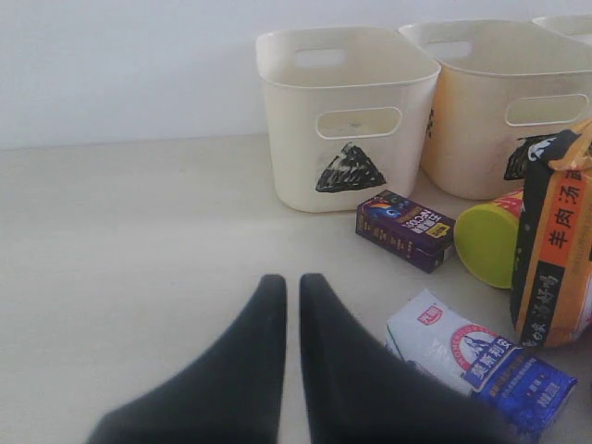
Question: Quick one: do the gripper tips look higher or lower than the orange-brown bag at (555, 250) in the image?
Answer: In the image, the gripper tips appear lower than the orange-brown bag at (555, 250).

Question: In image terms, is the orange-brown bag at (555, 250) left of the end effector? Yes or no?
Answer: no

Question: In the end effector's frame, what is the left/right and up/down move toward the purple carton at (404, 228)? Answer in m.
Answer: Move the gripper 0.096 m to the right and 0.091 m down.

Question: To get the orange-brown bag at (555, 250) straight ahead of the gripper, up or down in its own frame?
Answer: Move down.

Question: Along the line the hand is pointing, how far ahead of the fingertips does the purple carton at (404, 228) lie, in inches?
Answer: The purple carton at (404, 228) is 10.5 in ahead.

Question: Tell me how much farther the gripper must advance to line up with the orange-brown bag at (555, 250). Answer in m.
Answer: 0.141 m ahead.

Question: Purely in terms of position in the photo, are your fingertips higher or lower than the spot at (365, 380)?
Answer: In the photo, the fingertips appear higher than the spot at (365, 380).

